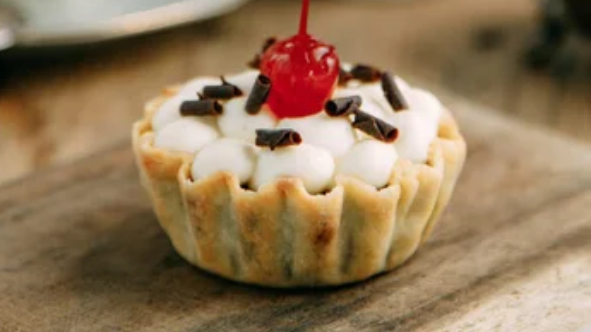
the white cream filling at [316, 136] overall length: 0.067 meters.
